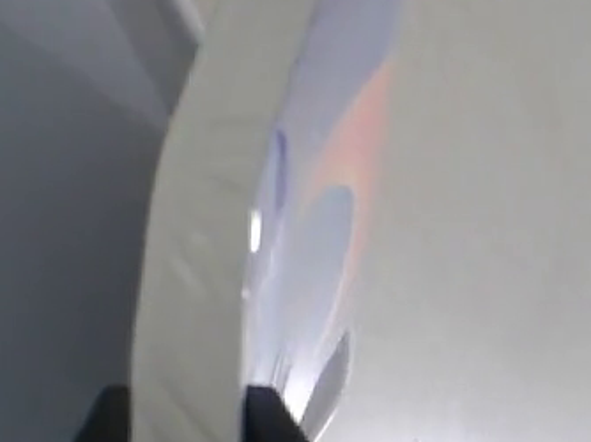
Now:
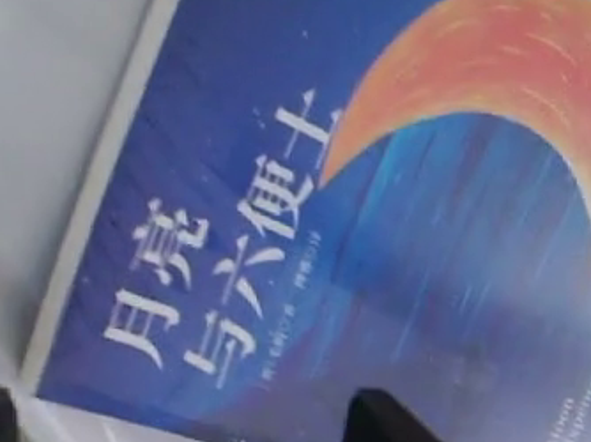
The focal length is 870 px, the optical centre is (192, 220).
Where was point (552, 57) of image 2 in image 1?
hidden
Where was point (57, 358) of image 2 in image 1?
out of view
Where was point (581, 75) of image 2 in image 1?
hidden
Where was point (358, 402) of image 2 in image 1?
on the gripper
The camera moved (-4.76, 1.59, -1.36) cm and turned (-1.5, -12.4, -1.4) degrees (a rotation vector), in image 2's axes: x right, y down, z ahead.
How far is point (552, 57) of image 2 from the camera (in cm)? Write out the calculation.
In image 1: hidden, so can't triangulate
Depth by eye ~ 24.1 cm
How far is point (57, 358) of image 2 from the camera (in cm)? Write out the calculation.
In image 1: out of view, so can't triangulate
Depth by eye ~ 19.1 cm
